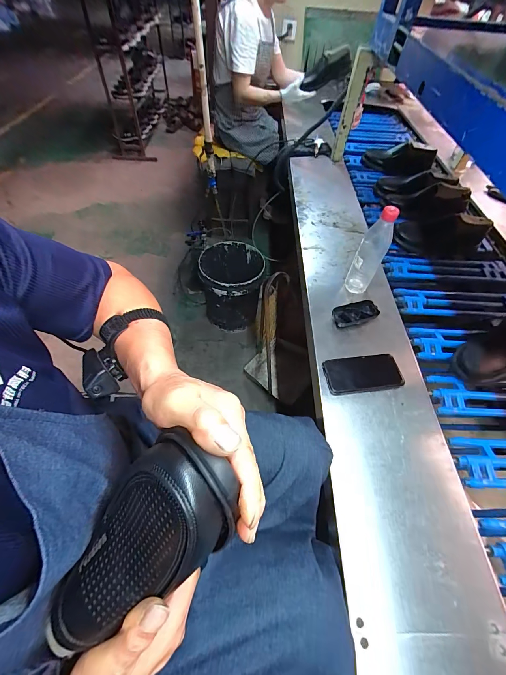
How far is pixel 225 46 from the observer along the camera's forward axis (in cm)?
131.9

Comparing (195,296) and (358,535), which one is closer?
(358,535)

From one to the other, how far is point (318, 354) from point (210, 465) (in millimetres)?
492

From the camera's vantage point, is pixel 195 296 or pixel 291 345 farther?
pixel 195 296

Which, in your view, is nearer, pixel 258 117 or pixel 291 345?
pixel 291 345

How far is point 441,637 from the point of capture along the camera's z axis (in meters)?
0.396

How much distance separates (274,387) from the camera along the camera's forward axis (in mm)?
1351

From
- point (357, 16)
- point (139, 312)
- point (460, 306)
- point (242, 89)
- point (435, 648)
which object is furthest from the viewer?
point (357, 16)

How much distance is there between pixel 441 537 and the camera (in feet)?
1.528

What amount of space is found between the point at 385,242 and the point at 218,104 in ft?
4.463

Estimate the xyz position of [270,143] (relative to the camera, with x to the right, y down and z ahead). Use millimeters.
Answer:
(93, -1001, 1494)

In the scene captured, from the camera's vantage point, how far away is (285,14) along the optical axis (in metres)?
1.443

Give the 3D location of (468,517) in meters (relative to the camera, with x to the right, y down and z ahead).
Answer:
(0.358, 0.299, 0.480)

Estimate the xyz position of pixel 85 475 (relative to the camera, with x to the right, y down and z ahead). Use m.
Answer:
(-0.154, 0.127, 0.266)

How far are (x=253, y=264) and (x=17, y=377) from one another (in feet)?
4.330

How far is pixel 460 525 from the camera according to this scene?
0.475m

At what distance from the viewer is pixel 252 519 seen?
0.187 m

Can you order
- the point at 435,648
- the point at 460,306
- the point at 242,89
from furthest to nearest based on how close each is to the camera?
the point at 242,89
the point at 460,306
the point at 435,648

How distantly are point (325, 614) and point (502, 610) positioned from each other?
281 millimetres

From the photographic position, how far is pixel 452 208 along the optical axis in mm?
1091

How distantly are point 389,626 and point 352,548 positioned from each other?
94 millimetres

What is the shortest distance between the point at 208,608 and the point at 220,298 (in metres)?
1.118

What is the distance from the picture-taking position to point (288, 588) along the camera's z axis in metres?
0.377
